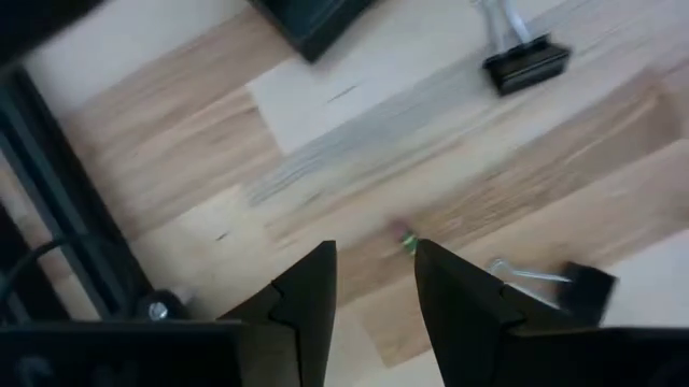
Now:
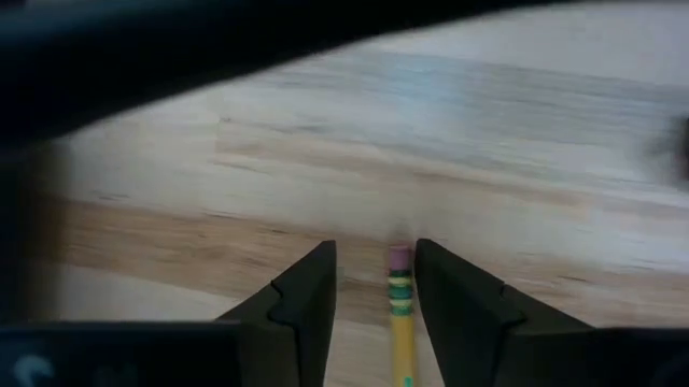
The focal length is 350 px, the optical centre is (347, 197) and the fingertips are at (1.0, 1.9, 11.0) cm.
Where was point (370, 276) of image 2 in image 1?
[391, 250]
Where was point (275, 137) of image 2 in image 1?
[296, 216]
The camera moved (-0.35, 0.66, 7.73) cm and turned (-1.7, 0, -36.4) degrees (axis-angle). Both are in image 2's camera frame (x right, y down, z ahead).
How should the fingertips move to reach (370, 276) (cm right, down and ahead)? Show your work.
Match in image 1: (391, 250)
Lens distortion: small
Corrected for the turn = (391, 250) rotated by (1.7, 0, 36.4) degrees = (354, 256)
Shift in y = 256 - 276 = -20 px
Pixels from centre = 256 - 197 = 59 px
Depth = (focal length · move down - pixels from centre · move ahead) / shift = (350 · 0.66 - 59 · 7.73) / (-20) = (231 - 456.07) / (-20) = -225.07 / (-20) = 11.3 cm
Right of the camera = (x - centre x) · depth / focal length = (370 - 347) · 11.3 / 350 = 0.7 cm
Down from the camera = (y - centre y) · depth / focal length = (276 - 197) · 11.3 / 350 = 2.6 cm
Offset = (right, down, depth) - fingertips = (0.7, 2.6, 11.3) - (1.0, 1.9, 11.0) = (-0.3, 0.7, 0.3) cm
Would the fingertips close on that exact spot? yes
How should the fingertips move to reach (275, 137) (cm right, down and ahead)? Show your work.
Match in image 1: (296, 216)
Lens distortion: small
Corrected for the turn = (296, 216) rotated by (1.7, 0, 36.4) degrees = (298, 172)
Shift in y = 172 - 137 = 35 px
Pixels from centre = 172 - 197 = -25 px
Depth = (focal length · move down - pixels from centre · move ahead) / shift = (350 · 0.66 - (-25) · 7.73) / 35 = (231 - (-193.25)) / 35 = 424.25 / 35 = 12.1 cm
Right of the camera = (x - centre x) · depth / focal length = (275 - 347) · 12.1 / 350 = -2.5 cm
Down from the camera = (y - centre y) · depth / focal length = (137 - 197) · 12.1 / 350 = -2.1 cm
Offset = (right, down, depth) - fingertips = (-2.5, -2.1, 12.1) - (1.0, 1.9, 11.0) = (-3.5, -4.0, 1.1) cm
Would the fingertips close on that exact spot? no
